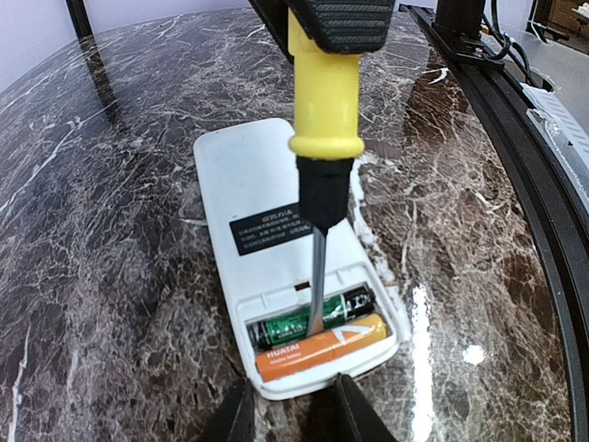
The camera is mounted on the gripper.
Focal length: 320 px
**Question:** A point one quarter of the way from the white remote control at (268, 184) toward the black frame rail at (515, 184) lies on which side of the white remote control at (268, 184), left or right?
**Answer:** Right

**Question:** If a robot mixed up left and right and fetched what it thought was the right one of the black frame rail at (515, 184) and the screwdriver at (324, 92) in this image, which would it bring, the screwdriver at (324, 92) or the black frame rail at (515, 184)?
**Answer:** The screwdriver

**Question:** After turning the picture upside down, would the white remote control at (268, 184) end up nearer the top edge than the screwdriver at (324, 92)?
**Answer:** Yes

